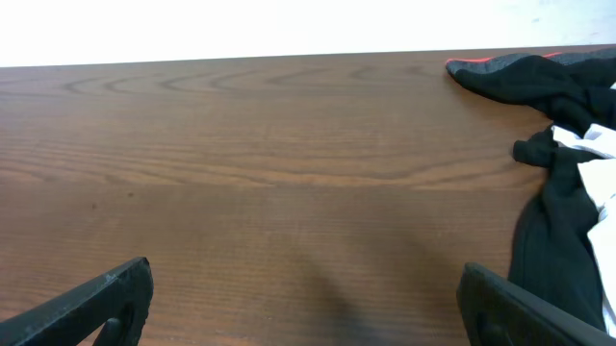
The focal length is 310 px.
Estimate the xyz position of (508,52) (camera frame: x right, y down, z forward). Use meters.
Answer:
(0.330, -0.194, 0.501)

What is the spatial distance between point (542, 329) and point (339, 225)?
225 mm

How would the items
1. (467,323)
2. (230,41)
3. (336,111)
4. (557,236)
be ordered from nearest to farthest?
(467,323)
(557,236)
(336,111)
(230,41)

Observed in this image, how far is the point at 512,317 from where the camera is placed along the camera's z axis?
0.235 feet

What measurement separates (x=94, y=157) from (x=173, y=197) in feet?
0.501

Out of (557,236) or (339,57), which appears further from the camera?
(339,57)

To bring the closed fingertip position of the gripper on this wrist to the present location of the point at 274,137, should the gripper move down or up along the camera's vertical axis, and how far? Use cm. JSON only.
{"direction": "up", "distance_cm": 7.8}

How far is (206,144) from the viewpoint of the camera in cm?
39.7

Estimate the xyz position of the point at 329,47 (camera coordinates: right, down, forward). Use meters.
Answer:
(0.043, -0.219, 0.550)

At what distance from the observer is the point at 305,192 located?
1.053 feet

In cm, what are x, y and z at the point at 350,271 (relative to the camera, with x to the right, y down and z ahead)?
(3.7, 8.1, 25.2)

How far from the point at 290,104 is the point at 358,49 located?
0.618 feet

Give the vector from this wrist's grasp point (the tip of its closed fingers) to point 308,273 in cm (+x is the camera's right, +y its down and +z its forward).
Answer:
(0.3, 4.8, 15.9)

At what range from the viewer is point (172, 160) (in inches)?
14.91

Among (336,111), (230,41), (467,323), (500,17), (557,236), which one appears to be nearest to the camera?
(467,323)

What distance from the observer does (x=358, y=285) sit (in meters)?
0.243

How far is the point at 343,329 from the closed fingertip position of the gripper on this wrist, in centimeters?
14.9

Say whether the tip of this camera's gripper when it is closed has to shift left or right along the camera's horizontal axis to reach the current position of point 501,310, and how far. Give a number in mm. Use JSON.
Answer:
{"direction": "right", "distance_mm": 48}

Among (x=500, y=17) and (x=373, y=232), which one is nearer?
(x=373, y=232)

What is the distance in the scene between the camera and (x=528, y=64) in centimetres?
41.3

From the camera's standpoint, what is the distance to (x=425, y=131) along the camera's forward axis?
380 mm

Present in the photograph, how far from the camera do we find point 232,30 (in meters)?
0.554

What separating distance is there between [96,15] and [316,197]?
56.9cm

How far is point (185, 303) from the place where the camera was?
0.798 feet

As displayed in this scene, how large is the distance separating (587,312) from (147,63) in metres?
0.709

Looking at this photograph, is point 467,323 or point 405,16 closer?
point 467,323

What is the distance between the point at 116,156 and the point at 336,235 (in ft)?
0.988
